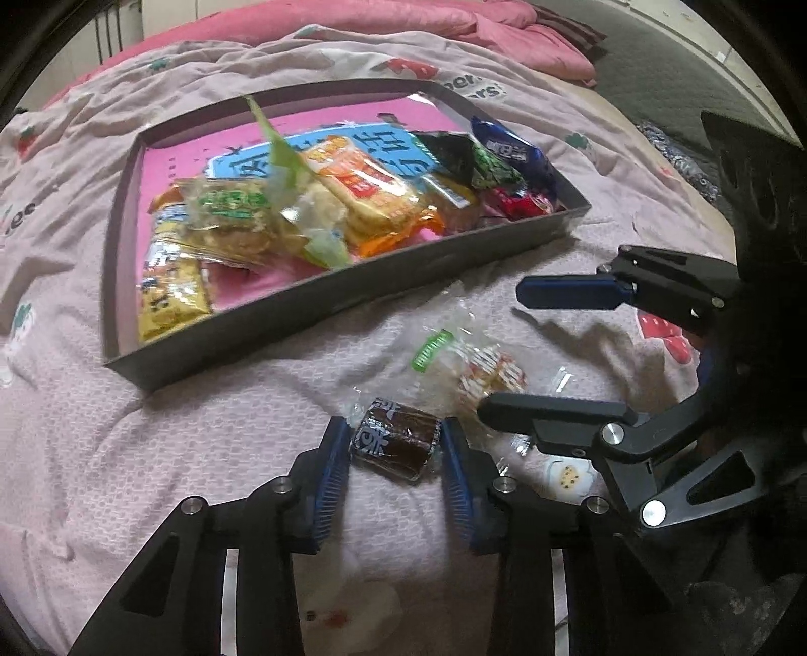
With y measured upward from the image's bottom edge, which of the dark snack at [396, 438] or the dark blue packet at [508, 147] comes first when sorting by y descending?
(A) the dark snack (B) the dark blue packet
B
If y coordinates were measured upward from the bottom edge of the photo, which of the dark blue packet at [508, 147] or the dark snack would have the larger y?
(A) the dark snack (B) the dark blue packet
B
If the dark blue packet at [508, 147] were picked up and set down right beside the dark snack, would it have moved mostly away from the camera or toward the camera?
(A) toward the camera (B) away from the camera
A
